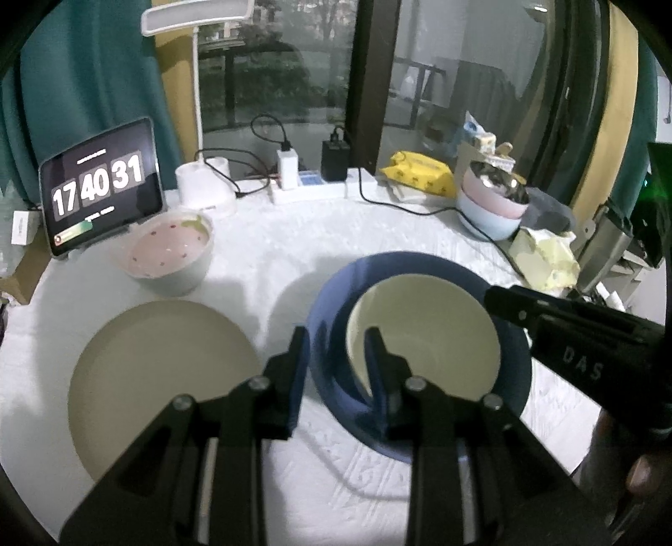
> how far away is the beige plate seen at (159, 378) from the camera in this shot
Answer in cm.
17.9
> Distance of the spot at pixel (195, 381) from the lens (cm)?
18.5
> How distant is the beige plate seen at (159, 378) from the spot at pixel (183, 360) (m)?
0.031
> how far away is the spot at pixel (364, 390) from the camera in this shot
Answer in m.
0.144
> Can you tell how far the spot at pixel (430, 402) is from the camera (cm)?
6.6
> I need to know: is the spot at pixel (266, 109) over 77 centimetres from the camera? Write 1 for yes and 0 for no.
0
